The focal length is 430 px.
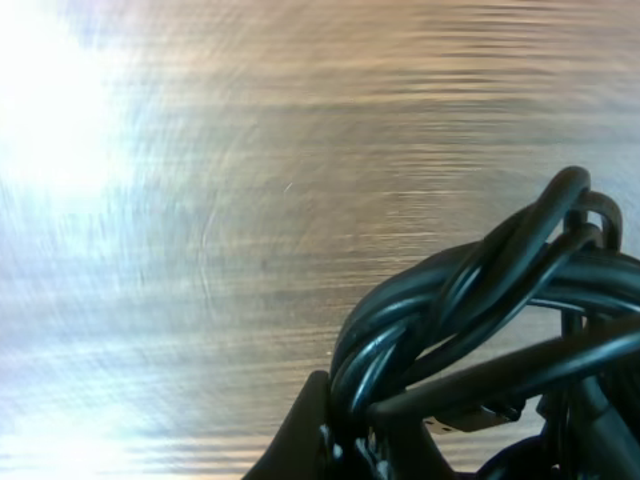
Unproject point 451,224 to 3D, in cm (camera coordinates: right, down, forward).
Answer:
(4.7, -0.6, 15.3)

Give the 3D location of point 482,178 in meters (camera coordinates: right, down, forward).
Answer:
(0.058, -0.022, 0.150)

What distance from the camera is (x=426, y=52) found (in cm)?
14.4

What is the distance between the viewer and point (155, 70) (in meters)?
0.14

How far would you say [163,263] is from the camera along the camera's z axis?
0.508 feet

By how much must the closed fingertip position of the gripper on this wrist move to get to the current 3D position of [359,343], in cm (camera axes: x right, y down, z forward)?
(0.1, -1.3, -0.6)

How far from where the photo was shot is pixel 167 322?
15.8 centimetres

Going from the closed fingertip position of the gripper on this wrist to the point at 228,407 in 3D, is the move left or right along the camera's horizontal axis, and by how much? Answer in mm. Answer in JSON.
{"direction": "left", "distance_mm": 41}

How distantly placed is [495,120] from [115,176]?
131 mm

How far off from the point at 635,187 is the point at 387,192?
0.308 feet

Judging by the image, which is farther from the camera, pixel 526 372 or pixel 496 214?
pixel 496 214

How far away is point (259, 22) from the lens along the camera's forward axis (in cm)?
14.3

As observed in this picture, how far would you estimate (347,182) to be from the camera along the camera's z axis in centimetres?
15.0

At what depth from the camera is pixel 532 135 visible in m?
0.15

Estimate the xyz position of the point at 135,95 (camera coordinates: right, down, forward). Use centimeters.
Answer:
(-6.0, -4.7, 14.6)

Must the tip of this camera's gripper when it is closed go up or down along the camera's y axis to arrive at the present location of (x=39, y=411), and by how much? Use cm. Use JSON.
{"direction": "down", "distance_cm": 2.8}

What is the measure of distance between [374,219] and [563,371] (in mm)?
87

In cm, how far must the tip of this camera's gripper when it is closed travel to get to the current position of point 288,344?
6.7

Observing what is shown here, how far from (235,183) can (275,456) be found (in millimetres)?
106

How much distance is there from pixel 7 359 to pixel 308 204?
119 mm

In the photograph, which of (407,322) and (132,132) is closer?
(407,322)

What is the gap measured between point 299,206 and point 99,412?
105 millimetres

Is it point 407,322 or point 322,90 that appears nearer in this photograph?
point 407,322

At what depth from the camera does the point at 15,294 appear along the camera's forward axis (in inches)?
6.15

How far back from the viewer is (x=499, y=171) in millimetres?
150
